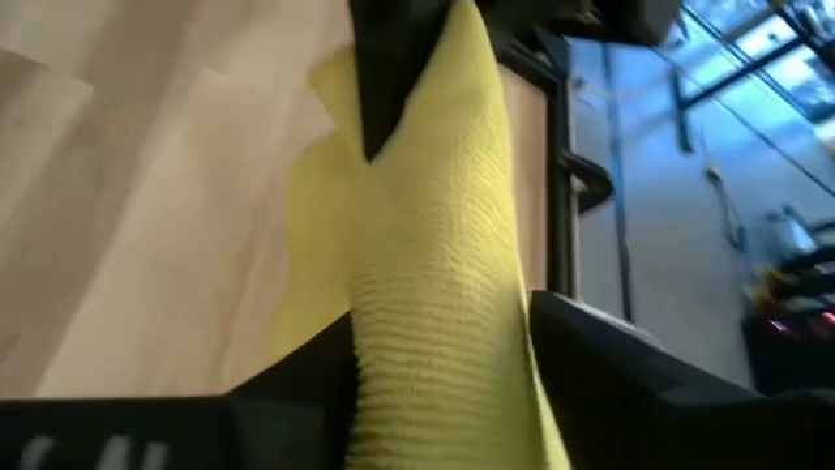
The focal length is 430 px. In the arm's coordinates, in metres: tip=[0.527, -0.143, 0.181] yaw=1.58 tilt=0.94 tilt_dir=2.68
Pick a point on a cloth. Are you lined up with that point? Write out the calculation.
Cloth: pixel (431, 300)
Where the gripper would land if it went straight down: (464, 308)
Offset right in the image ~ -0.021 m
Offset up in the image ~ -0.005 m
Image right, in the arm's axes = (cos(yaw), sin(yaw)) = (cos(1.58), sin(1.58)) = (-0.009, 1.000)
Image up, in the arm's axes = (-sin(yaw), cos(yaw)) = (-1.000, -0.009)
Move = offset right * image right + offset up * image up = -0.021 * (-0.009, 1.000) + (-0.005) * (-1.000, -0.009) = (0.005, -0.021) m
Target = tip + move = (0.527, -0.143) + (0.005, -0.021) = (0.532, -0.164) m
Distance to move = sqrt(0.005**2 + (-0.021)**2) = 0.022 m
Lined up (within 0.02 m)? 0.022 >= 0.02, so no
